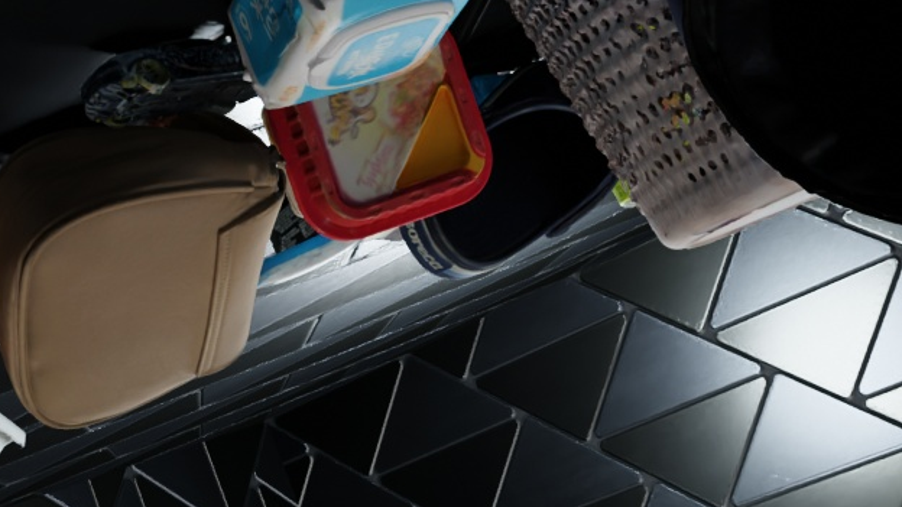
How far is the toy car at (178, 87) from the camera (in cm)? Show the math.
Edges: (81, 92), (246, 72)
Actual size across the view ~ 8.3 cm
Apparent size = sqrt((246 - 81)**2 + (92 - 72)**2) = 166 px
Focal length ~ 1330 px
Distance = focal length * actual size / apparent size = 1330 * 8.3 / 166 = 66.5 cm
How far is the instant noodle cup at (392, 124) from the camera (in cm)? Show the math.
Edges: (285, 179), (481, 111)
Actual size across the view ~ 12.1 cm
Apparent size = sqrt((481 - 285)**2 + (179 - 111)**2) = 207 px
Distance = focal length * actual size / apparent size = 1330 * 12.1 / 207 = 77.7 cm
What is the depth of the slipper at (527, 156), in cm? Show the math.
Edges: (402, 239), (581, 119)
Actual size across the view ~ 14.6 cm
Apparent size = sqrt((581 - 402)**2 + (239 - 119)**2) = 216 px
Distance = focal length * actual size / apparent size = 1330 * 14.6 / 216 = 89.9 cm
